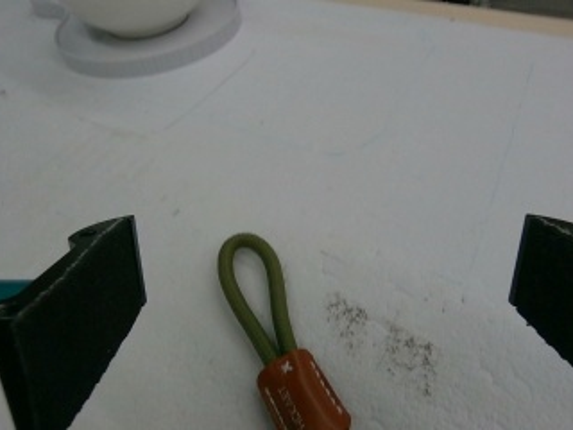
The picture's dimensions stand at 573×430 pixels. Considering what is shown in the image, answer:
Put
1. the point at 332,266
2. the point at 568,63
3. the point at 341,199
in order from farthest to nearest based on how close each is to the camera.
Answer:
the point at 568,63
the point at 341,199
the point at 332,266

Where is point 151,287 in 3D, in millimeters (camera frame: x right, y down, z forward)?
(-65, 35, 187)

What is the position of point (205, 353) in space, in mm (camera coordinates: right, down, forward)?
(-34, 59, 164)

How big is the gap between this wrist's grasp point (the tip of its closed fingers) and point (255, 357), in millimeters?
75

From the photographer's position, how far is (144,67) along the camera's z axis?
1.013 feet

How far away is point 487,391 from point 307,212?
0.370 ft

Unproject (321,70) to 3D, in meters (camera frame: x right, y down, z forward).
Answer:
(0.027, -0.110, 0.296)

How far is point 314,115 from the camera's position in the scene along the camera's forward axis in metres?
0.261

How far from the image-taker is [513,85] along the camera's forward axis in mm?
265

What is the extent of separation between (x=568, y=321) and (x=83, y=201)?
23.2cm

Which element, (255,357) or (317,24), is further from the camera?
(317,24)

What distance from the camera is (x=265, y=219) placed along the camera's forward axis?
0.208 meters

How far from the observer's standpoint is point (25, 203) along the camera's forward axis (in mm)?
230

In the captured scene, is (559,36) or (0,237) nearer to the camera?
(0,237)

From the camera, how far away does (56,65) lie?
0.339 m

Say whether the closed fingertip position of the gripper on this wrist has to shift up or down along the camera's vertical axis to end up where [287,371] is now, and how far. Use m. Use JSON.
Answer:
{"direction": "down", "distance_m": 0.052}

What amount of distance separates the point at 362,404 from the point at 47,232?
0.185 m

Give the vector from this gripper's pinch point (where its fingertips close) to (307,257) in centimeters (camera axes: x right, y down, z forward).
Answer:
(0.2, 1.4, 7.8)

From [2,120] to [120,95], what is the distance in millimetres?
89

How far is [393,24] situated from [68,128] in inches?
10.76

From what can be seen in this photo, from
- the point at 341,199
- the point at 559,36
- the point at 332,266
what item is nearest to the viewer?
the point at 332,266

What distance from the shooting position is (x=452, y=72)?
280mm

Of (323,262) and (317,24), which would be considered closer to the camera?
(323,262)

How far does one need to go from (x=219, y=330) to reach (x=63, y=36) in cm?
32.0

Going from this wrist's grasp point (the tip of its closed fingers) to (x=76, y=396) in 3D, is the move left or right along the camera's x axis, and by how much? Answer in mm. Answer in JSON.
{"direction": "left", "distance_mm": 44}

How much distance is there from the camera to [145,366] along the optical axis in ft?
0.532

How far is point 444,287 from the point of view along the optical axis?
0.574 feet
